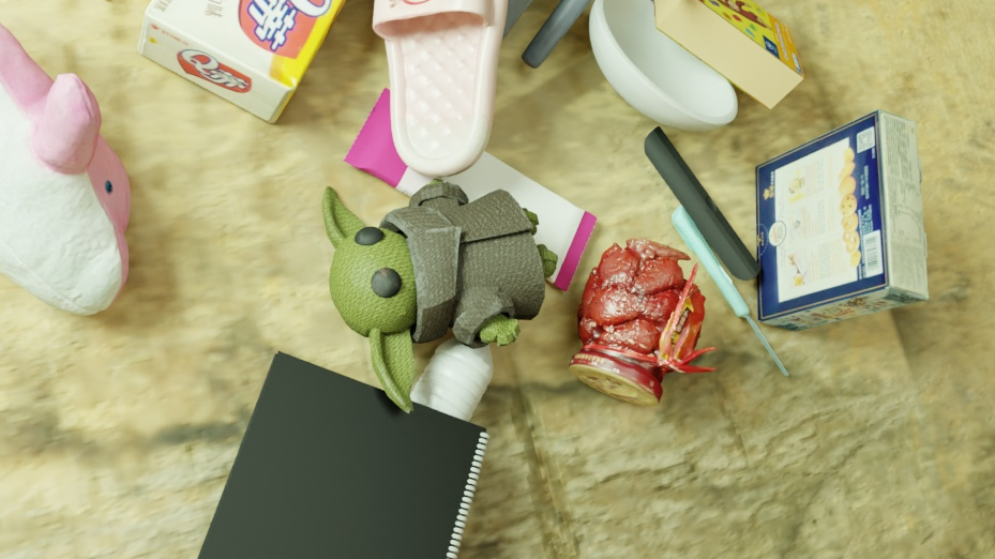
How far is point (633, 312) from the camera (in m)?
0.673
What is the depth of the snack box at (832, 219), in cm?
78.6
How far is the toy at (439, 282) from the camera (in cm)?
66.6
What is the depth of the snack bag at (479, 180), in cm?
74.4
